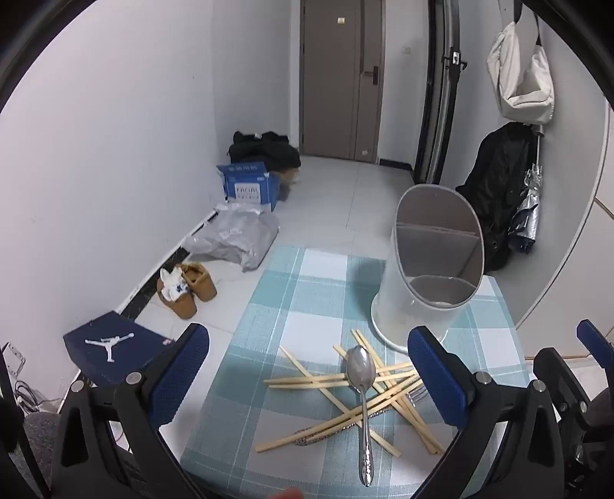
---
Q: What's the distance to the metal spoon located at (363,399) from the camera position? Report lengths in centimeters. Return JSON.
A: {"result_cm": 21.4}
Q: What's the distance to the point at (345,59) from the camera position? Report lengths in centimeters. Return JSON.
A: {"result_cm": 166.8}
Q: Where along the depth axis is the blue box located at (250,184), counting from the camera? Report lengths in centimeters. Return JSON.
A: {"result_cm": 127.2}
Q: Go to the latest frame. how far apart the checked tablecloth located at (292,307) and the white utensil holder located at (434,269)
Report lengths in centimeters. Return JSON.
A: {"result_cm": 19.3}
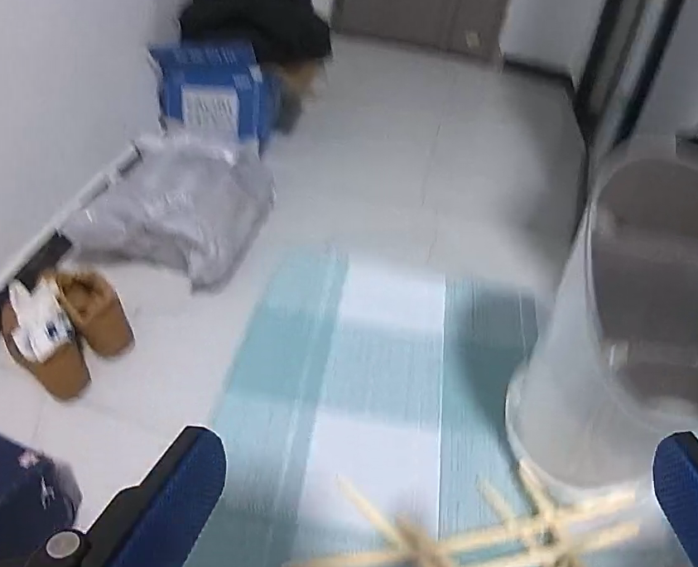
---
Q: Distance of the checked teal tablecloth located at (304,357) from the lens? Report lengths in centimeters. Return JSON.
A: {"result_cm": 31.4}
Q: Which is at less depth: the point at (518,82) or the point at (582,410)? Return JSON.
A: {"result": "point at (582,410)"}
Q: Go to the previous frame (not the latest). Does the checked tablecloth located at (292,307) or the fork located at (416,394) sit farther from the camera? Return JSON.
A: {"result": "checked tablecloth"}
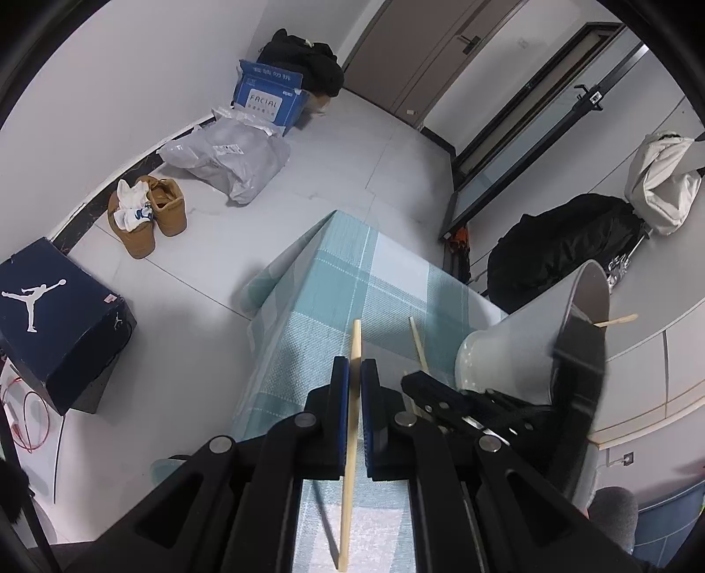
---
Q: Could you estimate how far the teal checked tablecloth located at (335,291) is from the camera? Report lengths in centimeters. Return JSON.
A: {"result_cm": 24.5}
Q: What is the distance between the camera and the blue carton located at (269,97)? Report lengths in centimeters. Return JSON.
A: {"result_cm": 85.2}
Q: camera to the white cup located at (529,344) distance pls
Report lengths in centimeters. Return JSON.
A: {"result_cm": 18.7}
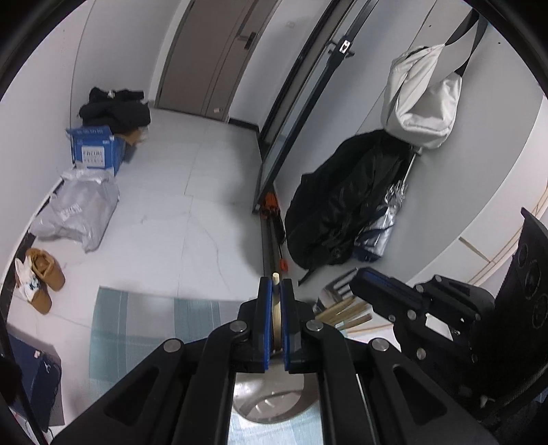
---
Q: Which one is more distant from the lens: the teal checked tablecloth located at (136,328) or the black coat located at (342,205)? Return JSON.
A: {"result": "black coat"}
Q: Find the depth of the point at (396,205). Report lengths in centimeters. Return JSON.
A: {"result_cm": 45.2}
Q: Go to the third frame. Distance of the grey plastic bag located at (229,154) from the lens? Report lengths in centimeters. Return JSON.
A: {"result_cm": 64.7}
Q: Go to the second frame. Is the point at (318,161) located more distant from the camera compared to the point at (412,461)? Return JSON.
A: {"result": true}
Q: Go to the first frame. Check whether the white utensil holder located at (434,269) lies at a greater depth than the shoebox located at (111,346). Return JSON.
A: {"result": false}
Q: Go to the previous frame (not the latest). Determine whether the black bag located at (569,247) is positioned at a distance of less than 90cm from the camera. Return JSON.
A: {"result": true}
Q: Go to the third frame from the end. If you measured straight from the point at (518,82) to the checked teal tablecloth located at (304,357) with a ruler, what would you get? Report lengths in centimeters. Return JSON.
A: {"result_cm": 222.7}
